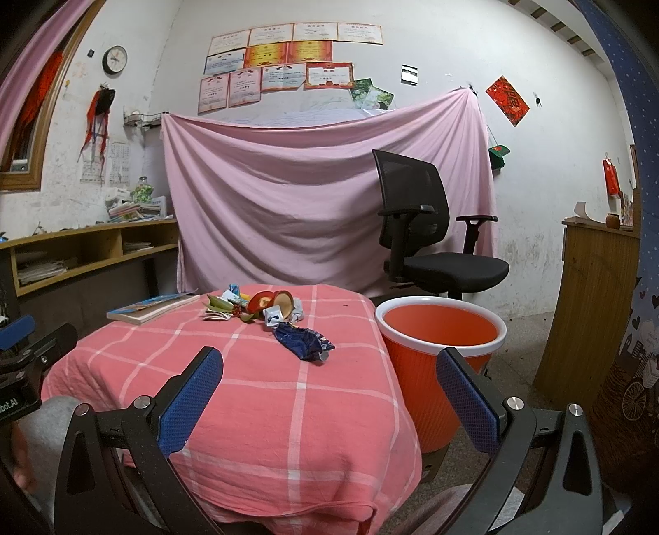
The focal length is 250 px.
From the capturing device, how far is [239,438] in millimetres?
175

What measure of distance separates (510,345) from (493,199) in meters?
0.855

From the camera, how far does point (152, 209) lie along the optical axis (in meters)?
1.089

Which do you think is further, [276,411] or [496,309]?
[496,309]

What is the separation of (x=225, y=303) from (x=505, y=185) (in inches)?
67.05

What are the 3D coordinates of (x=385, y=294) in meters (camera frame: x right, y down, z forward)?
(0.316, 0.106, 1.345)

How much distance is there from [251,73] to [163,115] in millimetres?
585

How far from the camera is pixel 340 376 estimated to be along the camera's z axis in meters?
0.267

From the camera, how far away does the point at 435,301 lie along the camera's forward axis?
23.08 inches

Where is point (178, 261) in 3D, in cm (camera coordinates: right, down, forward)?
(-80.3, -7.0, 119.6)

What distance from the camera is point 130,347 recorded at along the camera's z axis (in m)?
0.289

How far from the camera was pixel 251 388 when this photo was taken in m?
0.235

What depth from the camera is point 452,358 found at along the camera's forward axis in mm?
91

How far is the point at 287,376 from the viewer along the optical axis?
261 millimetres

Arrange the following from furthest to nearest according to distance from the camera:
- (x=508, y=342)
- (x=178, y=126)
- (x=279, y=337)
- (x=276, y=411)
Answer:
(x=508, y=342)
(x=178, y=126)
(x=279, y=337)
(x=276, y=411)

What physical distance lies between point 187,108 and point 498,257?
86.82 inches

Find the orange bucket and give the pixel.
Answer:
(443, 341)

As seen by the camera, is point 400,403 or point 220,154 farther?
point 220,154
